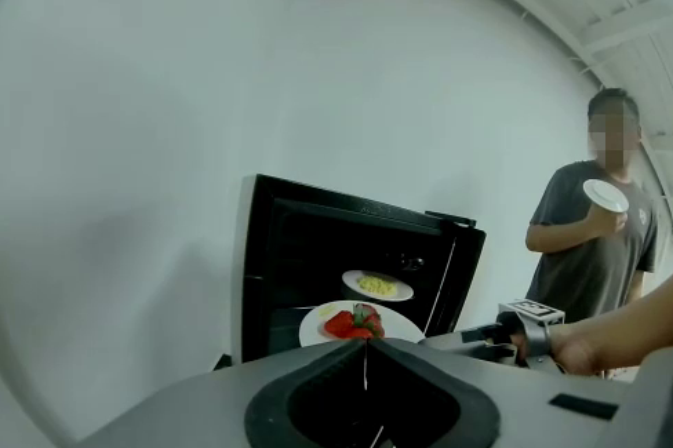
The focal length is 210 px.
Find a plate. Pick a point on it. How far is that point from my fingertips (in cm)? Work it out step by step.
Where the fingertips would meet: pixel (379, 330), depth ~ 11.0 cm
Plate: pixel (404, 292), depth ~ 42.1 cm
Forward = object depth - fingertip depth = 42.1 - 11.0 = 31.1 cm
Right of the fingertips ~ 7.5 cm
Down from the fingertips ~ 6.7 cm
Distance = sqrt(forward**2 + right**2 + down**2) = sqrt(31.1**2 + 7.5**2 + 6.7**2) = 32.7 cm
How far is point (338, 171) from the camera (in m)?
0.945
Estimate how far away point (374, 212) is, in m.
0.288
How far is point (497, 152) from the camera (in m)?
1.062
